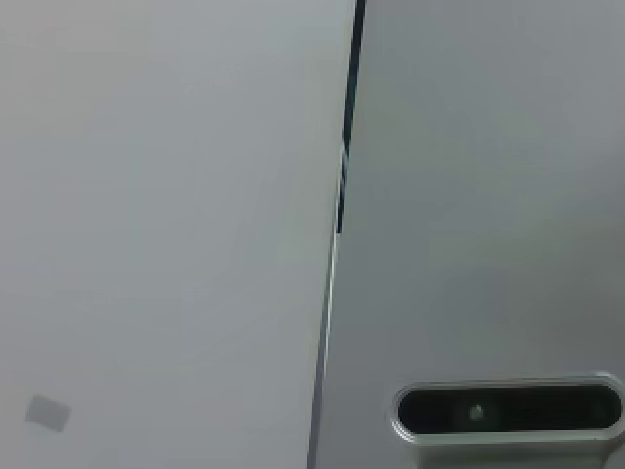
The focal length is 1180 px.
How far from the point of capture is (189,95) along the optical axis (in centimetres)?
96.1

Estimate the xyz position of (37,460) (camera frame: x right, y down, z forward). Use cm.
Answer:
(-20.6, 17.0, 88.4)

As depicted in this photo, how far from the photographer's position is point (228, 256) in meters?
0.940

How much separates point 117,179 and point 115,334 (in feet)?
0.407

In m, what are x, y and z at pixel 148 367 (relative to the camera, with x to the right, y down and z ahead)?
(-0.127, 0.103, 0.912)

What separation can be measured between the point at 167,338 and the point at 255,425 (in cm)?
9.6

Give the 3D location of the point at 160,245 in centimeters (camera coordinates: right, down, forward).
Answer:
(-12.1, 0.8, 93.2)

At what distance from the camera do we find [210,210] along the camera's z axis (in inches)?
37.21

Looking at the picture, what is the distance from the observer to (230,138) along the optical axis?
0.960 meters

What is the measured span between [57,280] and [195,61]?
0.696 feet

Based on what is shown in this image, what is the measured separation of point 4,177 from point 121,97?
0.368ft

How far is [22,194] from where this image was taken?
0.921 meters

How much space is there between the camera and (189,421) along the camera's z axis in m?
0.910

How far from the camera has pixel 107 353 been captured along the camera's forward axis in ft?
2.982

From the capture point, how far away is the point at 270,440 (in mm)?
918

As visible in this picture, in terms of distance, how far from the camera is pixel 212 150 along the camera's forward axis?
0.955m

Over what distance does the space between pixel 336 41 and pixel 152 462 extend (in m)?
0.377

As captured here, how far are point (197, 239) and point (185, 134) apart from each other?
87 mm
